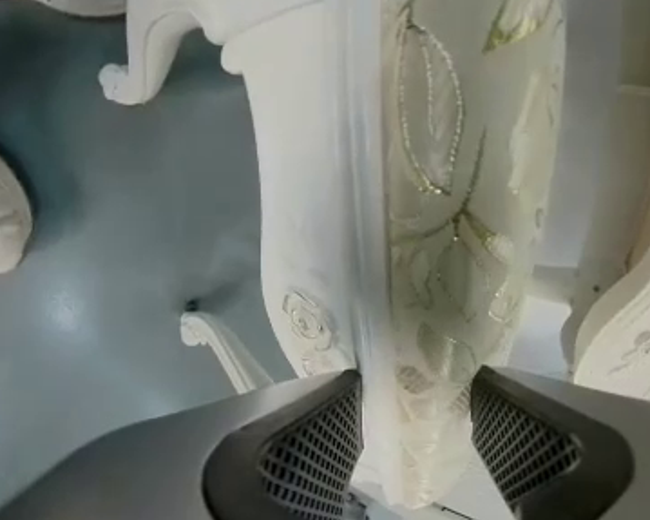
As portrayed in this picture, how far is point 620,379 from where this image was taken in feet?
0.568

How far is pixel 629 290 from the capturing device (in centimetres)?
15.9

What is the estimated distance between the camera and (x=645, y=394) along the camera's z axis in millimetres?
155

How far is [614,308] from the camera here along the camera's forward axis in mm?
172

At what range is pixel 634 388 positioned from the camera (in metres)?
0.163
